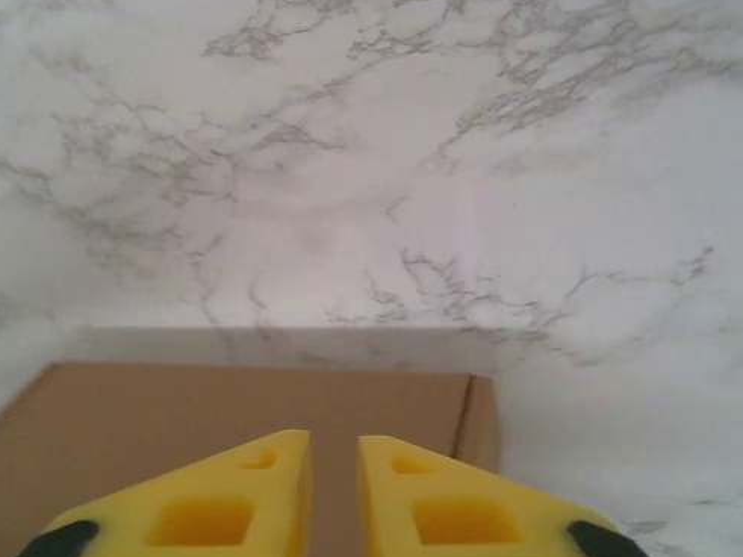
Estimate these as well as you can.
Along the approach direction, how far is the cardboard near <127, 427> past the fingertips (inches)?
Around 6.5 inches.
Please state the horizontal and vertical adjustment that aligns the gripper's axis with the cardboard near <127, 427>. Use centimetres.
Left 10.7 centimetres, then down 14.8 centimetres.
